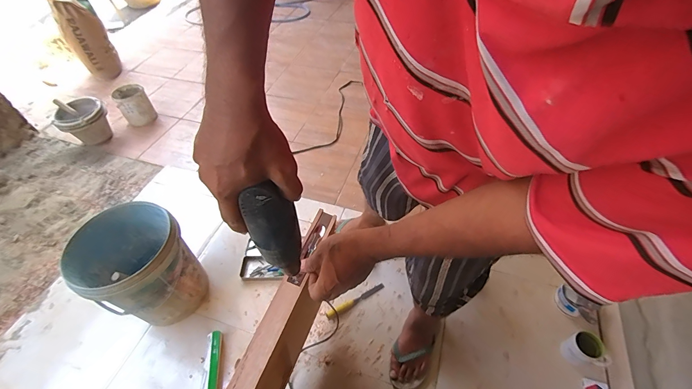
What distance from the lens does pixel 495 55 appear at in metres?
0.184

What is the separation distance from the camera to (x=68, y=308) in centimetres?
122.3

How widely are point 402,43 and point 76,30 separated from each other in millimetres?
2735

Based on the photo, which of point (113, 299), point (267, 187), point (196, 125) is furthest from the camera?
point (196, 125)

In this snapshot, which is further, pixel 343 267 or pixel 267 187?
pixel 343 267

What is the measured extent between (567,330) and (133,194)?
1.931 metres

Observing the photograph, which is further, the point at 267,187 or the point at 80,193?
the point at 80,193

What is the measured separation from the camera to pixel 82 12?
2.089m

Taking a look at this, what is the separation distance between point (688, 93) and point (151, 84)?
2.715 metres

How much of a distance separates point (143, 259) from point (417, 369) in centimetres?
103.4

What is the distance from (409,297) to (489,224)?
89.9cm

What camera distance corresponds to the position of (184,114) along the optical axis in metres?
1.991

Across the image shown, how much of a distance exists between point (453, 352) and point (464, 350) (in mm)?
41

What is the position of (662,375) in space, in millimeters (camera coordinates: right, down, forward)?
(816, 466, 820)

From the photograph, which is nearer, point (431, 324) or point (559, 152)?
point (559, 152)

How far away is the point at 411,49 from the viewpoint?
0.248 meters

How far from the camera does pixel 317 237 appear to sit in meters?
0.567

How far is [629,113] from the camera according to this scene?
0.151 m

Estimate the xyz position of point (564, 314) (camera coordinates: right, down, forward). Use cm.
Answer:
(75.6, 41.3, 109.7)

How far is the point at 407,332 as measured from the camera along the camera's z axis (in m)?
1.038

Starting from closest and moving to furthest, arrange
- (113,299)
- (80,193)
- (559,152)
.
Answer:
(559,152) < (113,299) < (80,193)

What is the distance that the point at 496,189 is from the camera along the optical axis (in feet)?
1.117

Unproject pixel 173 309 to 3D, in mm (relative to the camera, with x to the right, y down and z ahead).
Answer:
(-594, 395, 1092)
